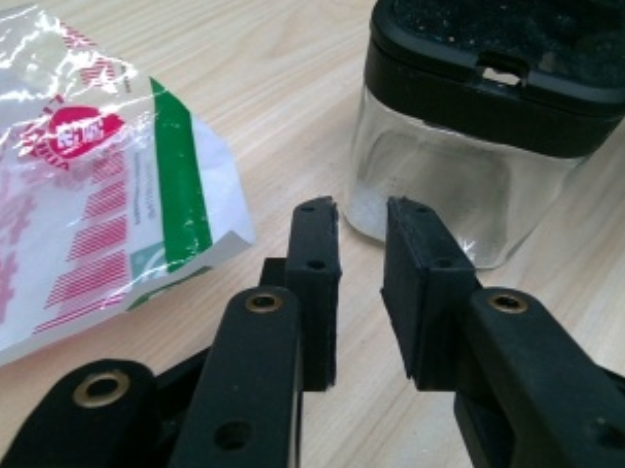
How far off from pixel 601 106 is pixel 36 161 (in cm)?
16.4

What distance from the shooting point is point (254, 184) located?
0.653 feet

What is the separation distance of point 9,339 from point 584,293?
19.5cm

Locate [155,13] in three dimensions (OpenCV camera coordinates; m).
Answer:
(-0.094, -0.133, 0.273)

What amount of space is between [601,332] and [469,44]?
0.404 feet

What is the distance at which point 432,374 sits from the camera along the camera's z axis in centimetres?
8.1

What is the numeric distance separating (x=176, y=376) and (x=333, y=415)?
0.295 feet

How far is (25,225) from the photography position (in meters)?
0.131

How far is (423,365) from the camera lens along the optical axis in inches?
3.18

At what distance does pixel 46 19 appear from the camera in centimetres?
14.7

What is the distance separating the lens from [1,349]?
10.6cm

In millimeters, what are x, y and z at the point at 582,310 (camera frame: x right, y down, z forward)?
(107, 30, 172)

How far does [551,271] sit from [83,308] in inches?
6.74

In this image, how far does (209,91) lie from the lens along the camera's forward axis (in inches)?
9.22

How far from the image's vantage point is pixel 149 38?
25.9 cm

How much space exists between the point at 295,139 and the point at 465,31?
0.110 metres

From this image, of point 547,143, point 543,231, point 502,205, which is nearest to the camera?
point 547,143

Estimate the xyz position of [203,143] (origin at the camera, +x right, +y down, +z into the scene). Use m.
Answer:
(-0.034, -0.029, 0.143)

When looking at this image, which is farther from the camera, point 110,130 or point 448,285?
point 110,130

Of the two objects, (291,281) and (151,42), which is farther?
(151,42)

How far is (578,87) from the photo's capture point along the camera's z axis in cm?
11.1

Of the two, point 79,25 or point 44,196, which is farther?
point 79,25

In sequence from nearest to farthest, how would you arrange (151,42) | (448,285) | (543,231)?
1. (448,285)
2. (543,231)
3. (151,42)
